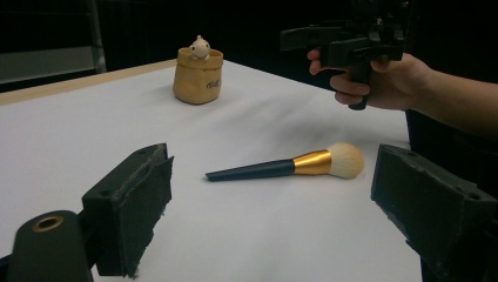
depth at the tan holder at (197, 73) (inches): 16
width of the tan holder at (197, 73) (inches): 3
object width the gold ferrule at (314, 162) (inches): 1
